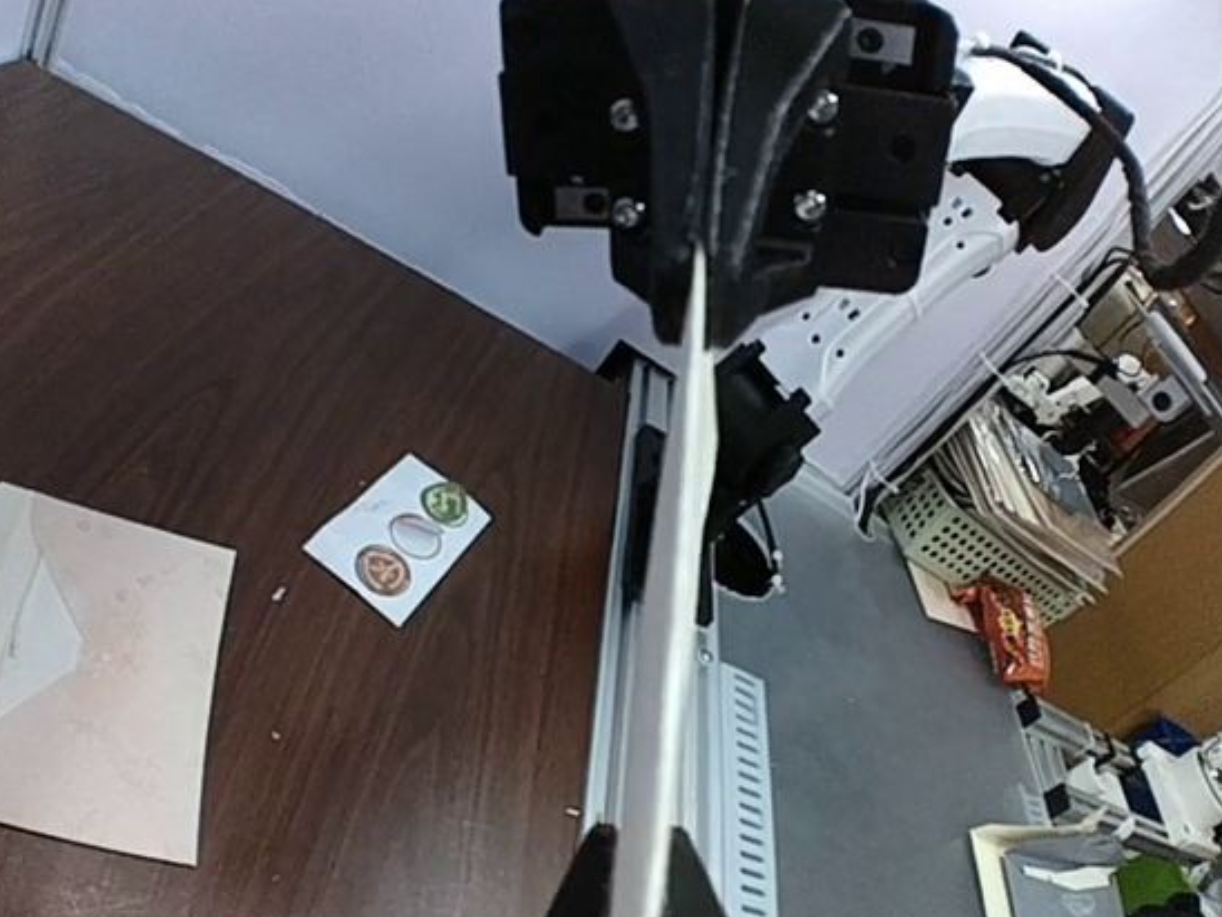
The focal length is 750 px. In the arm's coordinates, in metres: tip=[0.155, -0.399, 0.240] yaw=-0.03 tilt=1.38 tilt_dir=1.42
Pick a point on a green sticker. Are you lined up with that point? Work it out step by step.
Green sticker: at (444, 500)
Where the gripper would land if lowered vertically: below the picture
Error right in the picture ≈ -0.001 m
Error up in the picture ≈ 0.307 m
Picture right, in the arm's axes = (cos(yaw), sin(yaw)) = (cos(-0.03), sin(-0.03)) = (1.000, -0.030)
Picture up, in the arm's axes = (-sin(yaw), cos(yaw)) = (0.030, 1.000)
Move = error right · picture right + error up · picture up = -0.001 · (1.000, -0.030) + 0.307 · (0.030, 1.000) = (0.008, 0.307) m
New position = tip + move = (0.155, -0.399) + (0.008, 0.307) = (0.163, -0.092) m
Length of the move = √(0.008² + 0.307²) = 0.307 m
Lined up (within 0.02 m)? 0.307 ≥ 0.02, so no
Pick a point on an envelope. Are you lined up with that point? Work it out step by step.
Envelope: at (59, 623)
Where the gripper would land if lowered vertically: below the picture
Error right in the picture ≈ -0.156 m
Error up in the picture ≈ 0.119 m
Picture right, in the arm's axes = (cos(yaw), sin(yaw)) = (cos(-0.03), sin(-0.03)) = (1.000, -0.030)
Picture up, in the arm's axes = (-sin(yaw), cos(yaw)) = (0.030, 1.000)
Move = error right · picture right + error up · picture up = -0.156 · (1.000, -0.030) + 0.119 · (0.030, 1.000) = (-0.152, 0.124) m
New position = tip + move = (0.155, -0.399) + (-0.152, 0.124) = (0.003, -0.275) m
Length of the move = √((-0.152)² + 0.124²) = 0.196 m
Lined up (within 0.02 m)? 0.196 ≥ 0.02, so no
